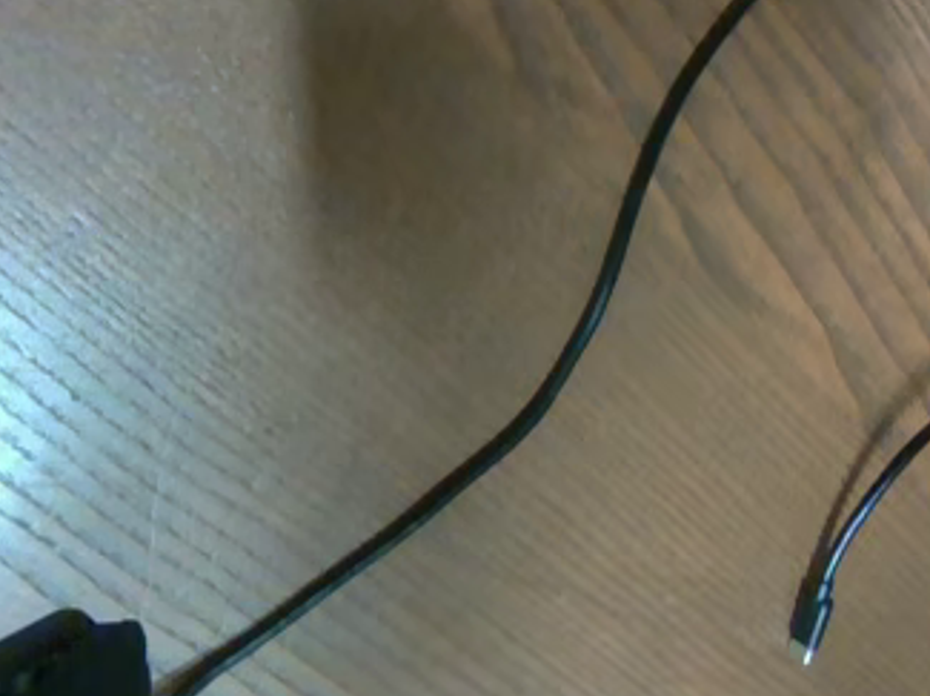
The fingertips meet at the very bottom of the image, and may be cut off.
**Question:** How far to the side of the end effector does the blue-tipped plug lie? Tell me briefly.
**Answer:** Around 8.4 cm right.

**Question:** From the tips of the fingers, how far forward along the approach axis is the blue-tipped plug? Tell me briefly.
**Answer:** Close to 17.2 cm.

